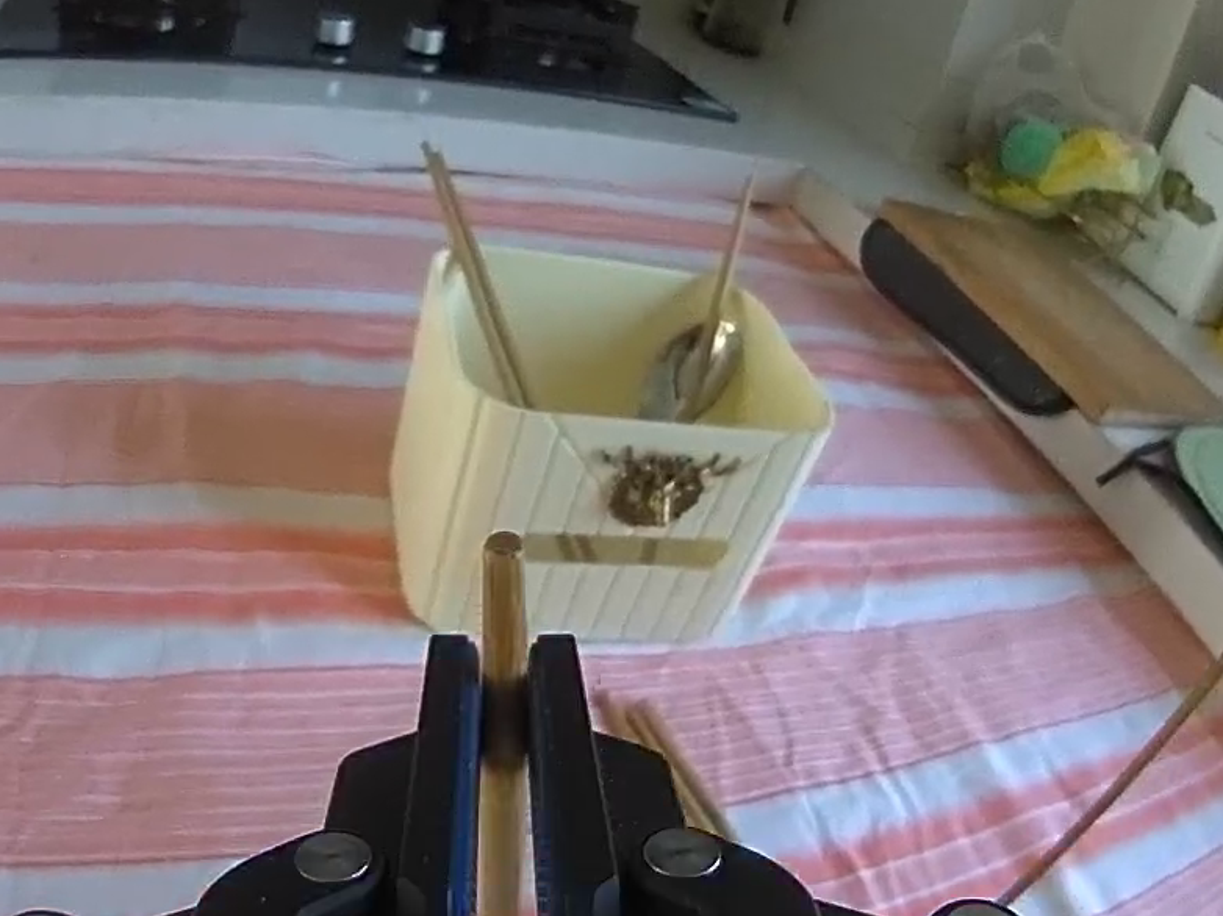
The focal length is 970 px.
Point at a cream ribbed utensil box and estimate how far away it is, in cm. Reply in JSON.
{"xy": [652, 522], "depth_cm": 37.8}
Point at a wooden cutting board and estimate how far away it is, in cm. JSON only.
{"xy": [1017, 269], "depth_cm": 76.7}
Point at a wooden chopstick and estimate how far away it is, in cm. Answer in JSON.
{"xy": [504, 354], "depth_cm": 43.8}
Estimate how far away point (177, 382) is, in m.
0.500
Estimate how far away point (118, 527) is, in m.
0.409
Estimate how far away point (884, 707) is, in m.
0.427
